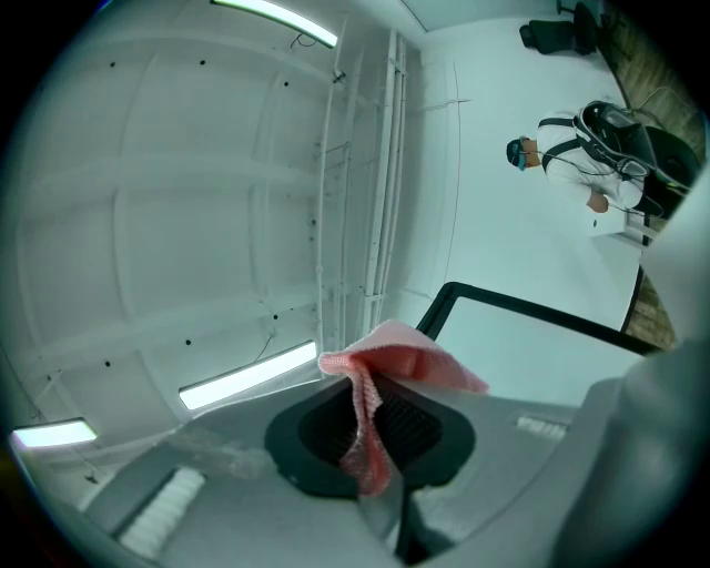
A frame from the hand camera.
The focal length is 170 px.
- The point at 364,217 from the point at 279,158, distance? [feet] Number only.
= 4.2
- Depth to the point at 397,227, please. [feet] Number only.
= 6.7
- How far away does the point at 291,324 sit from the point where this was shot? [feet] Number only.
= 7.3
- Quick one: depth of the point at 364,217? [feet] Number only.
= 6.6
